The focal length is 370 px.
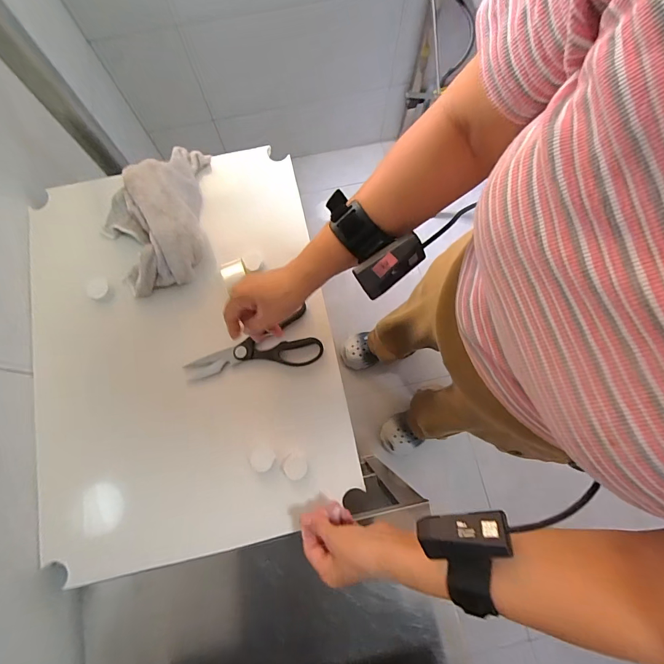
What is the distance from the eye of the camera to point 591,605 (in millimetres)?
262

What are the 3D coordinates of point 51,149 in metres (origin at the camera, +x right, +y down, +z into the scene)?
(-0.459, -0.299, 0.611)

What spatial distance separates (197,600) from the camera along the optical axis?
0.529m

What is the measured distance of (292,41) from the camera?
1041 millimetres

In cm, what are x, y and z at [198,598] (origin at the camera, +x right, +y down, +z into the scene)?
(-19.0, 37.9, 53.0)

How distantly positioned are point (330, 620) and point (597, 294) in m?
0.544

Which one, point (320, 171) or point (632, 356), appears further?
point (320, 171)

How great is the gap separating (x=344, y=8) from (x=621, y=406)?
1181 millimetres

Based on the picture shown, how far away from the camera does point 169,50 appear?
100.3cm

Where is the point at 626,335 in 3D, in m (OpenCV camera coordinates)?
(0.146, 0.002, 0.185)

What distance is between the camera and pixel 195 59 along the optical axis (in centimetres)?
104.3

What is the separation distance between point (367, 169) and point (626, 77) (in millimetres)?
1429

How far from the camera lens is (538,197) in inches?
8.19

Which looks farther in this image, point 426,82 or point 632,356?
point 426,82

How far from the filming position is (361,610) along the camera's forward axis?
519 mm

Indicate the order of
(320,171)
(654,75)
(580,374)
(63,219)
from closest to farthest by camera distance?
(654,75)
(580,374)
(63,219)
(320,171)

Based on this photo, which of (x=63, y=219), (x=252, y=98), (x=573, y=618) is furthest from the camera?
(x=252, y=98)

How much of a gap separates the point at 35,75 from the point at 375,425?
44.73 inches

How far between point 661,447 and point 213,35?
1.263 metres

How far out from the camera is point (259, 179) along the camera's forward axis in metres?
0.614

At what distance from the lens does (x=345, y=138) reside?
1.424m

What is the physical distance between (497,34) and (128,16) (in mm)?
1062
